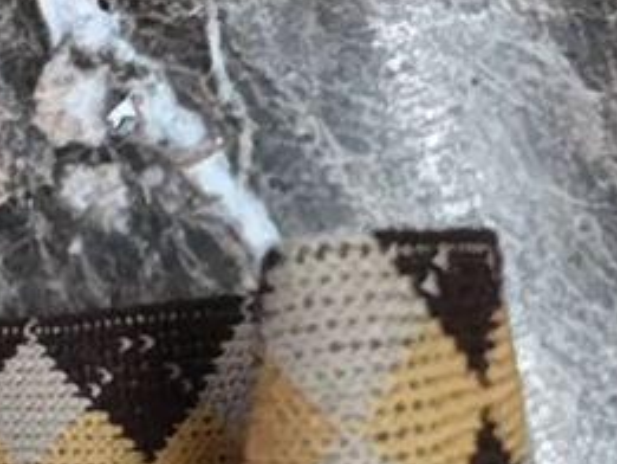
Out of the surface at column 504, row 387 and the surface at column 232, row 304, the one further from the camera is the surface at column 232, row 304.
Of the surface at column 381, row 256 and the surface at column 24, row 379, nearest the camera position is the surface at column 381, row 256.
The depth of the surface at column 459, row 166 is 11.2 cm.
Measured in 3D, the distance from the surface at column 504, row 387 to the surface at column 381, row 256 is 1.9 cm.
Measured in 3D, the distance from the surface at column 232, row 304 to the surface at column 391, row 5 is 4.9 cm.
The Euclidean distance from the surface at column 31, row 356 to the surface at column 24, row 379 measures 0.3 cm.
